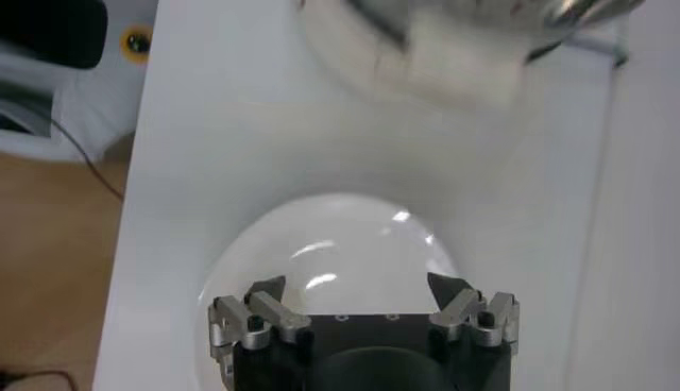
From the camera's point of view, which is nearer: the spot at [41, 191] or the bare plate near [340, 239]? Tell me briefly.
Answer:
The bare plate near [340, 239], I think.
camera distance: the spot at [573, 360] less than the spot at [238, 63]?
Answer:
no
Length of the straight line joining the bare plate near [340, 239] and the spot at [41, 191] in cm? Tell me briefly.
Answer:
Roughly 109.6 cm.
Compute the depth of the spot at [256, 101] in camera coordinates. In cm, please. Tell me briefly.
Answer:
Maybe 39.1 cm.
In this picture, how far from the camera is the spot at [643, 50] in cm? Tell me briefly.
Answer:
It's 50.0 cm away.
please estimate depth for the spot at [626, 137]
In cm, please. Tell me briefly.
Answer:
49.0 cm from the camera.
